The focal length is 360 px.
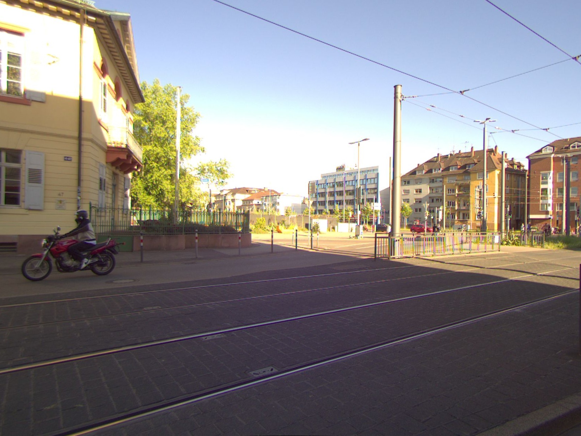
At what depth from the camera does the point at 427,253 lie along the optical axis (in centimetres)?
1453

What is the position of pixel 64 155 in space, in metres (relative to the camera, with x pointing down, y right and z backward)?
(-2.26, -8.52, -13.54)

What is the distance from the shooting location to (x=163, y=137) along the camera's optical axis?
51.3m

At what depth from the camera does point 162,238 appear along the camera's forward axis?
610 inches

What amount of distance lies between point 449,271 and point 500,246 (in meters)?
11.3

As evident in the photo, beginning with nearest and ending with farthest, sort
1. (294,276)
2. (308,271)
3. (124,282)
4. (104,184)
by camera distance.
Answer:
1. (124,282)
2. (294,276)
3. (308,271)
4. (104,184)

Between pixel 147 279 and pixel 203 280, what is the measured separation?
4.36 ft

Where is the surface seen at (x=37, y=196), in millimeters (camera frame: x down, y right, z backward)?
(-747, -9225, -13075)

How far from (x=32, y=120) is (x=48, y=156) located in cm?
130

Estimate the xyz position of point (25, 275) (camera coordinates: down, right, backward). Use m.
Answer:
(1.37, -6.54, -8.85)

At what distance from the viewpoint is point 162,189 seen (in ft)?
184

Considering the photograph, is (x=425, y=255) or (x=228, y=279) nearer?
(x=228, y=279)

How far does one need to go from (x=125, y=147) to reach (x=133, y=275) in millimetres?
9388

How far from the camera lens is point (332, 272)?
9.31 meters

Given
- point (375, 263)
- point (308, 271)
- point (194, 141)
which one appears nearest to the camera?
point (308, 271)

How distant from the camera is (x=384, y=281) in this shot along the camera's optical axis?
799 centimetres

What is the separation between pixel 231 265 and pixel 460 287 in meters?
6.49

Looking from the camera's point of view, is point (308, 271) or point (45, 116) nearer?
point (308, 271)

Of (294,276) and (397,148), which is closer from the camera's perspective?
(294,276)

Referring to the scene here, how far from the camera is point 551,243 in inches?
851

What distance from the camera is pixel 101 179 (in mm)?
15976

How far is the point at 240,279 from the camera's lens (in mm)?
8065

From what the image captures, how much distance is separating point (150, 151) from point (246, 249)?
40905mm
